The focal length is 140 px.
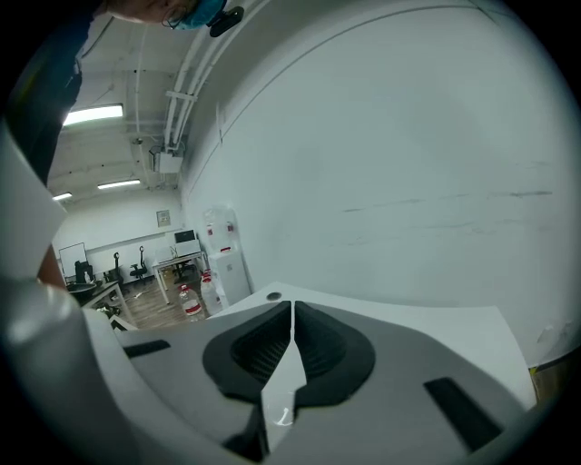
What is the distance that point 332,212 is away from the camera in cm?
64.8

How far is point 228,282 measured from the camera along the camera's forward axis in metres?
1.244

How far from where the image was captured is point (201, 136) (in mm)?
1751

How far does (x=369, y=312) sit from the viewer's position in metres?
0.351

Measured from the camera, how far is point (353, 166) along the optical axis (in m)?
0.535

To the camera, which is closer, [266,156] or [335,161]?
[335,161]

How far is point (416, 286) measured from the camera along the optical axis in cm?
43.6

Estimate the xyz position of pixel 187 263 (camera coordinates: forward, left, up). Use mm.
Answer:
(4017, 3648, -1080)

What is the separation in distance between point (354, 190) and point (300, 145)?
0.395 metres

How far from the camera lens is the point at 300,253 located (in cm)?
84.0

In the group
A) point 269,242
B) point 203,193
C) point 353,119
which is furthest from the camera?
point 203,193

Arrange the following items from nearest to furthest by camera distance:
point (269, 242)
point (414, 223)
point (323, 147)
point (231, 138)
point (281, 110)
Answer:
1. point (414, 223)
2. point (323, 147)
3. point (281, 110)
4. point (269, 242)
5. point (231, 138)

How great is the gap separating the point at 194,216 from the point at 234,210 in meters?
2.173

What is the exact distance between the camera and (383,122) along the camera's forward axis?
402 millimetres

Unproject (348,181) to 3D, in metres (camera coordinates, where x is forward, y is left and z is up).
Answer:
(0.566, -0.245, 0.229)

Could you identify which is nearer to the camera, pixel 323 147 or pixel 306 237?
pixel 323 147

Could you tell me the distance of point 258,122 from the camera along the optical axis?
859 millimetres

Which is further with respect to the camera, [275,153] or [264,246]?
[264,246]

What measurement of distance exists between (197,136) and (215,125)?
0.959 m

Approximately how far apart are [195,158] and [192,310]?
252.7cm

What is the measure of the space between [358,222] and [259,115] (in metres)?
1.034

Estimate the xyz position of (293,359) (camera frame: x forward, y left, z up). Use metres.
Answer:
(0.261, -0.002, -0.304)

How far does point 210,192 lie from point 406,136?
211.8 cm
